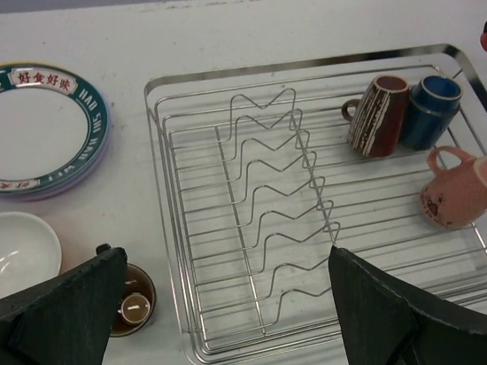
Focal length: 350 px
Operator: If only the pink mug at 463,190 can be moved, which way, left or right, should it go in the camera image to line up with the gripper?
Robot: left
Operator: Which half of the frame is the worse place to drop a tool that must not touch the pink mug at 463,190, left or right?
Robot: right
